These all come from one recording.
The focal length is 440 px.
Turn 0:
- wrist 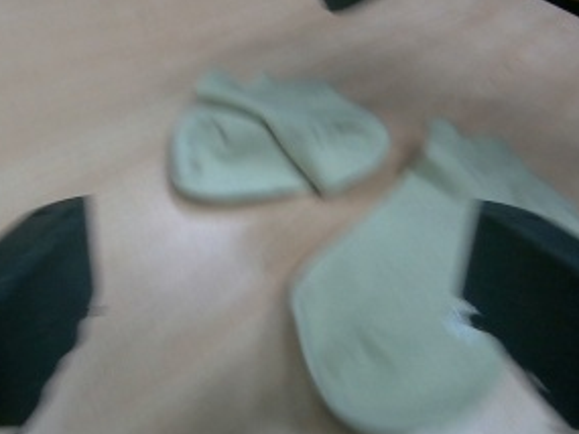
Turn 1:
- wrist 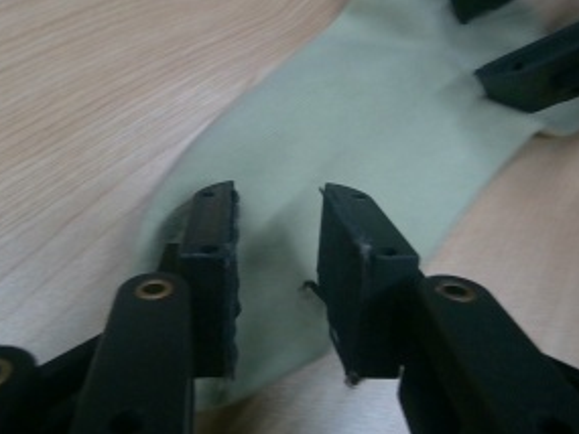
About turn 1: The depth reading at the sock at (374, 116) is 13.6 cm.
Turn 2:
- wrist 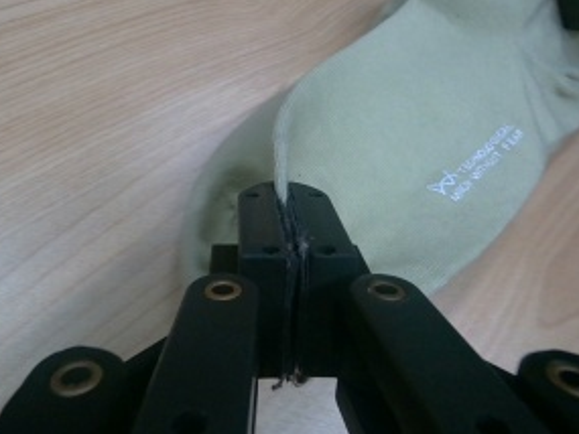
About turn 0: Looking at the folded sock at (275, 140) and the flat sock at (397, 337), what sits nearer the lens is the flat sock.
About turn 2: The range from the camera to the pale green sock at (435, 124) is 16.9 cm.
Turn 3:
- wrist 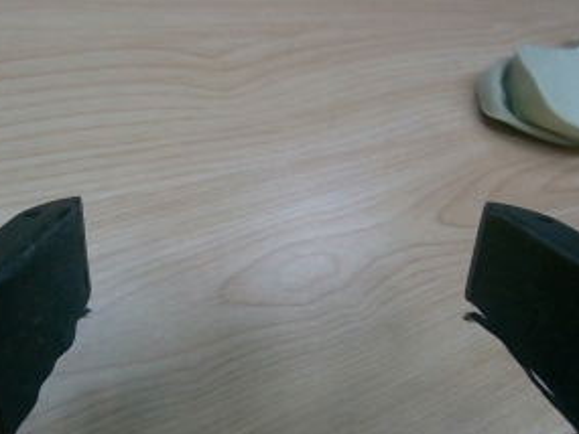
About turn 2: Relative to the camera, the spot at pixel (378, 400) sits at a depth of 7.0 cm.
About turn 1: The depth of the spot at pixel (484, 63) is 17.0 cm.
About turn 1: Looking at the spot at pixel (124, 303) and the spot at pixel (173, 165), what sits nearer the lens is the spot at pixel (124, 303).
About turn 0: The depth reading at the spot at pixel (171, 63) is 24.4 cm.
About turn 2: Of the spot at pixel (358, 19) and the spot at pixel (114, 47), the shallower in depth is the spot at pixel (114, 47).
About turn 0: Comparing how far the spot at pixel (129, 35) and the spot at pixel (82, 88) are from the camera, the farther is the spot at pixel (129, 35).
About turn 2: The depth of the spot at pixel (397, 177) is 14.8 cm.
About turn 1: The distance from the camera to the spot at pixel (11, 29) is 13.0 cm.
